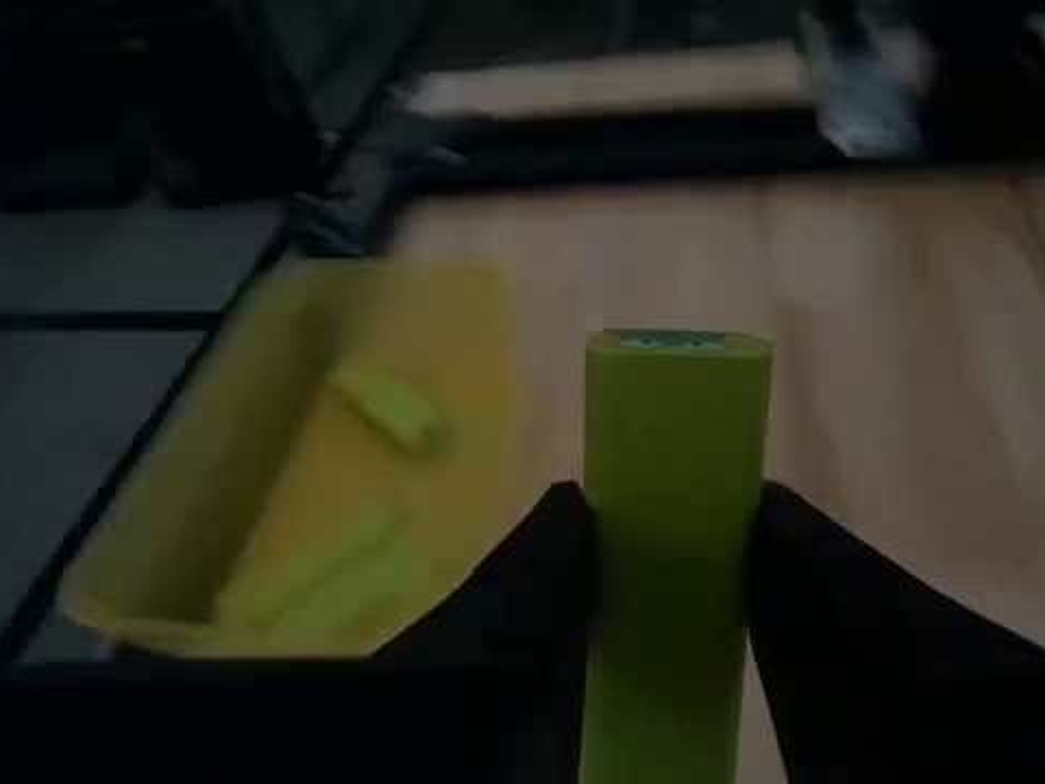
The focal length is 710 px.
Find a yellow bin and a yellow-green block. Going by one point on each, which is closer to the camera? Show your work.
Yellow bin: pixel (266, 464), depth ≈ 32.8 cm
Yellow-green block: pixel (678, 382), depth ≈ 9.2 cm
Comparison: 9.2 < 32.8
Answer: yellow-green block
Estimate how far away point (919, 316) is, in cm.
35.1
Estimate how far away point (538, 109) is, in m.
0.519
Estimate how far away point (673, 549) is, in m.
0.097
